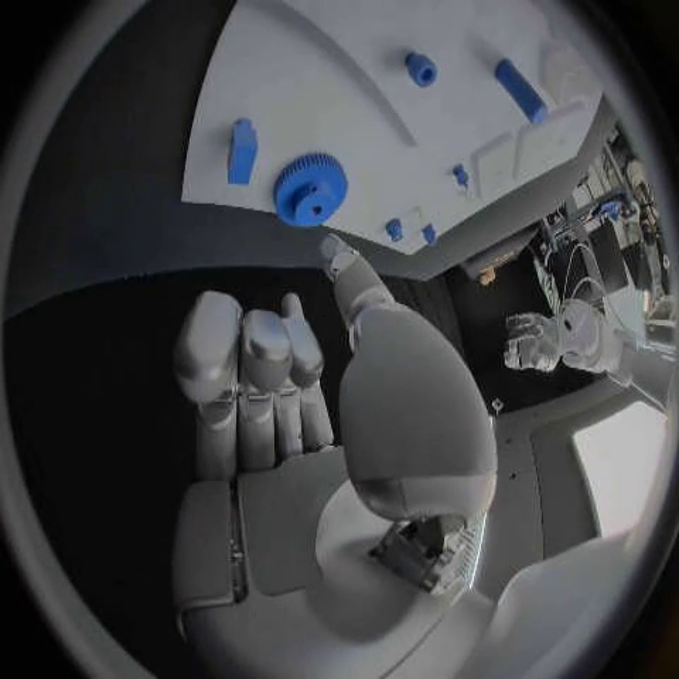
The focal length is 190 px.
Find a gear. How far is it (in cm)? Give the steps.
Pixel: (311, 190)
Endpoints: (310, 154), (310, 225)
Apparent span = 225 − 154 = 71 px
Physical span ≈ 4.6 cm
Depth = focal length × physical span / apparent span = 190 × 4.6 / 71 = 12.3 cm
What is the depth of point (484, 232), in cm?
37.5
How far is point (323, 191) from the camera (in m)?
0.124
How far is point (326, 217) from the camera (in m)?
0.148
